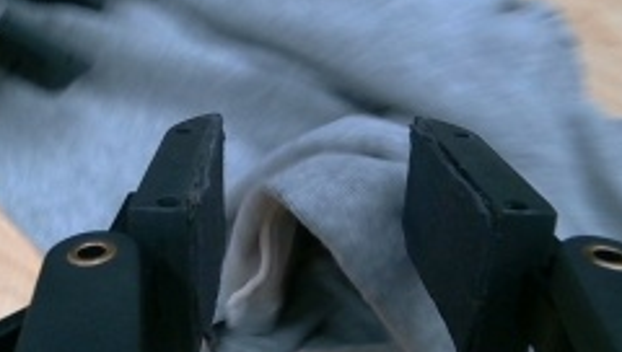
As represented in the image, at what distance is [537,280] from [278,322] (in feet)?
0.361

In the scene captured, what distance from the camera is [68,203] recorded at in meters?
0.204

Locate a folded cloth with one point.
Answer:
(333, 185)

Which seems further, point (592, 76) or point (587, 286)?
point (592, 76)

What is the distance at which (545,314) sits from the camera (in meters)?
0.078

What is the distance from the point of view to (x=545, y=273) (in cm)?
7.9

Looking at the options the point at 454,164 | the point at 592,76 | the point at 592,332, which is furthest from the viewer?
the point at 592,76

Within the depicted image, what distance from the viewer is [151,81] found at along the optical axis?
0.225 meters

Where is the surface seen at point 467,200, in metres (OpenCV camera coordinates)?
(0.023, 0.003, 0.084)

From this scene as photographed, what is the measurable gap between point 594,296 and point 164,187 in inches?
2.24

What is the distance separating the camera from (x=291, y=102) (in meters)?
0.217

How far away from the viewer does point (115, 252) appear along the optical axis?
7.2 centimetres

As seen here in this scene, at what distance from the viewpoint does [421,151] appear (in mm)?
102

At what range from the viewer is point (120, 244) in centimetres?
7.3

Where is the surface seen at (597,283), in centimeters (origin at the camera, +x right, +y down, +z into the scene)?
(3.4, 1.3, 7.0)

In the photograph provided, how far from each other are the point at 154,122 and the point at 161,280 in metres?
0.156

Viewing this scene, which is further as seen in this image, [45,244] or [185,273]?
[45,244]

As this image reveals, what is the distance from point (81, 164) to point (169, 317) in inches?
5.97
